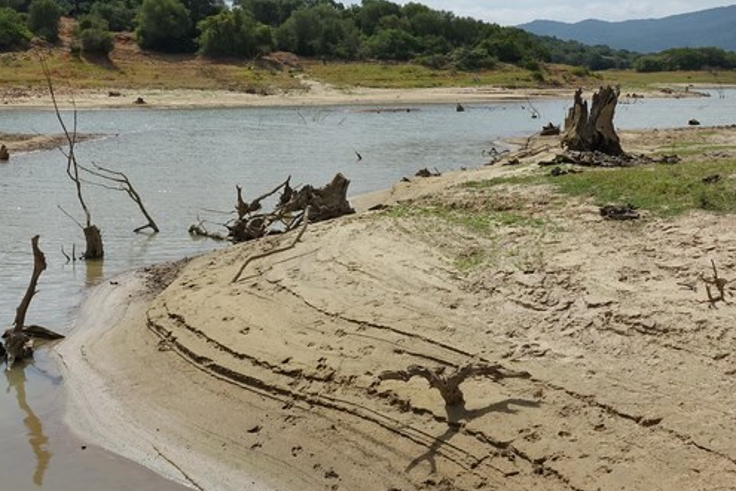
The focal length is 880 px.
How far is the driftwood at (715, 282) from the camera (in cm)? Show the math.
Opposite edges: (710, 258), (724, 302)
Real size ≈ 38.2 cm
Size in the image = sqrt((724 - 710)^2 + (302 - 258)^2) = 46 px
Depth = focal length * real size / size in the image = 880 * 38.2 / 46 = 730.8 cm
